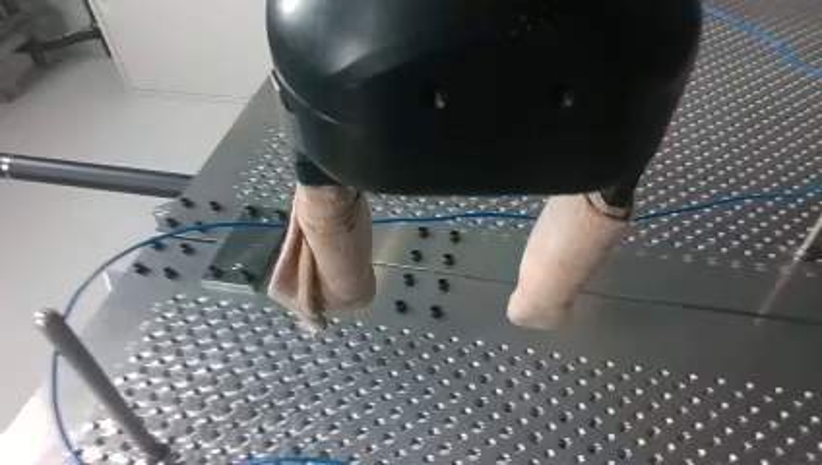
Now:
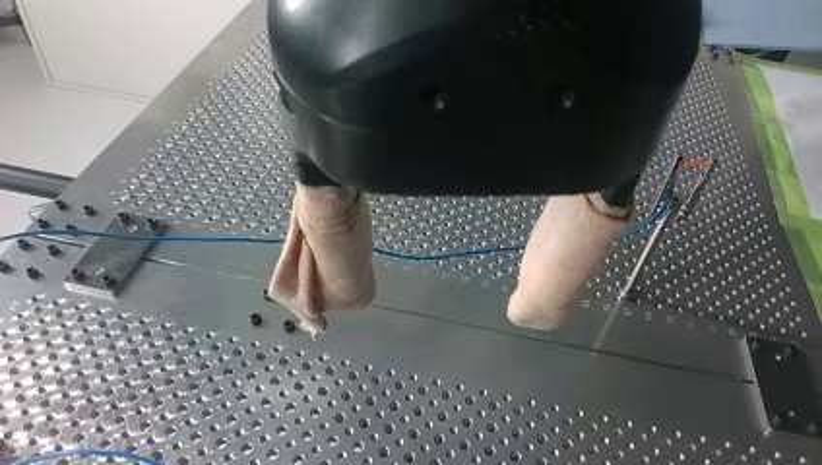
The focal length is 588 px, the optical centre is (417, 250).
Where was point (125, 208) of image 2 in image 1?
[250, 201]
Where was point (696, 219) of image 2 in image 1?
out of view
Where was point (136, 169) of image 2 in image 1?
[254, 161]
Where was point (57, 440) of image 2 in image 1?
[221, 443]
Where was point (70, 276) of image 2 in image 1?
[208, 273]
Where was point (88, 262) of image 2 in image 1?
[223, 258]
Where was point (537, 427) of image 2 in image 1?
[733, 409]
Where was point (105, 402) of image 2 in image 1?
[262, 399]
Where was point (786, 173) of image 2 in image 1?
out of view
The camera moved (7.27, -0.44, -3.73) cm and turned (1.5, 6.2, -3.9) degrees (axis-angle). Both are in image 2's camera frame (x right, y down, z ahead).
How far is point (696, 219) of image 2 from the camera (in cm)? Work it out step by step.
Match in image 1: out of view, so can't triangulate
Estimated depth ≈ 68.2 cm
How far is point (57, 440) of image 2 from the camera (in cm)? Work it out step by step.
Match in image 1: (221, 443)
Lens distortion: small
With the camera's turn undone = (221, 443) rotated by (-1.5, -6.2, 3.9) degrees = (131, 453)
Disparity in x = 131 - 57 = 74 px
Pixels from centre = 131 - 417 = -286 px
Depth = (focal length * move right - pixels from centre * move ahead) / disparity = (588 * 7.27 - (-286) * (-3.73)) / 74 = (4274.76 - 1066.78) / 74 = 3207.98 / 74 = 43.4 cm
